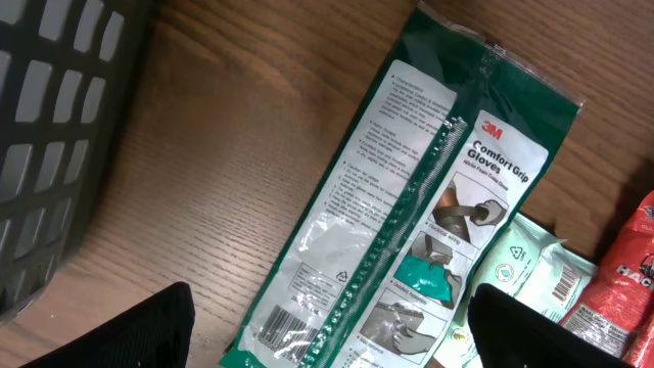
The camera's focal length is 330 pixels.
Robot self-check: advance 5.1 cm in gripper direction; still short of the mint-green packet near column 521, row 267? yes
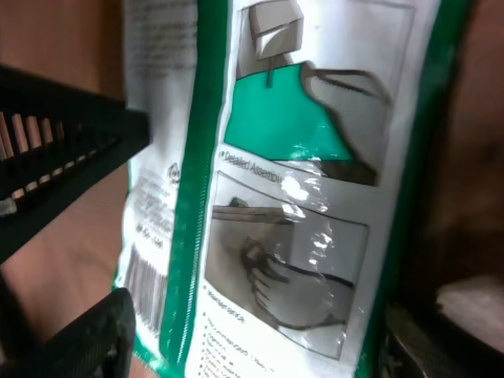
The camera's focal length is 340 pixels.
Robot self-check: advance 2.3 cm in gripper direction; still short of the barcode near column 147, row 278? yes
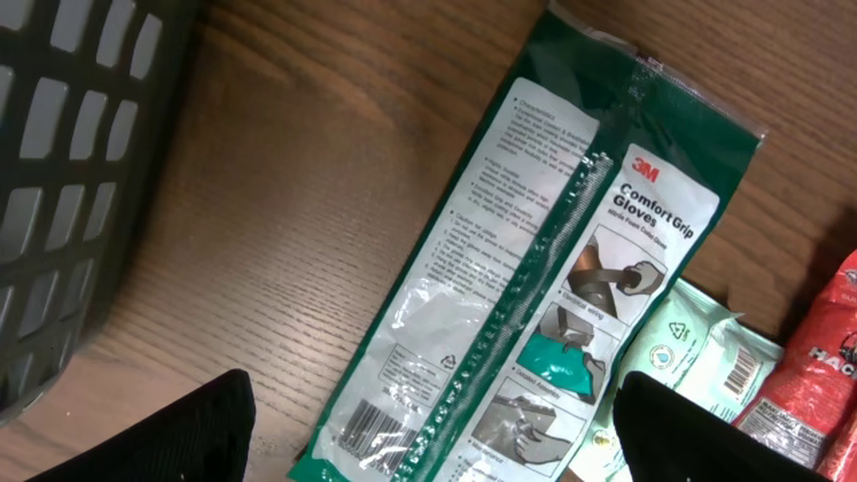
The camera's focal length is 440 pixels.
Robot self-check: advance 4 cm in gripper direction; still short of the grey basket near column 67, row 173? yes
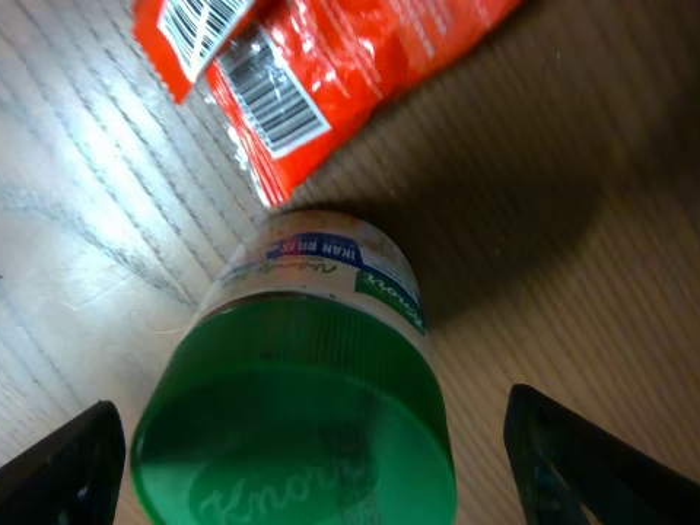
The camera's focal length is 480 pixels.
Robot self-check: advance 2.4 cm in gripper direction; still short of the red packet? yes
